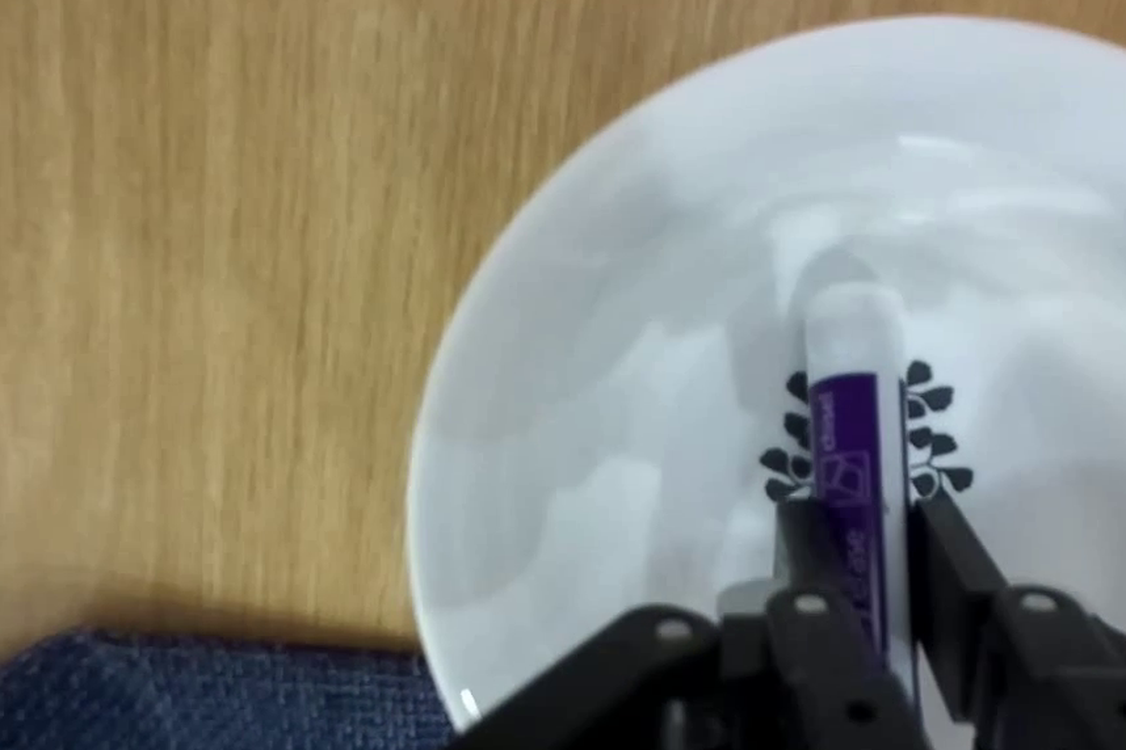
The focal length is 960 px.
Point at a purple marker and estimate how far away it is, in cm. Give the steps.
Position in the image: (854, 312)
Opposite edges: (815, 493), (905, 490)
Apparent span = √((905 - 815)² + (493 - 490)²) = 90 px
Real span ≈ 1.5 cm
Depth = focal length × real span / apparent span = 960 × 1.5 / 90 = 16.0 cm
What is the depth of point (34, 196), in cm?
19.6
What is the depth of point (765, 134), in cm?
13.2
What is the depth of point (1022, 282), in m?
0.173
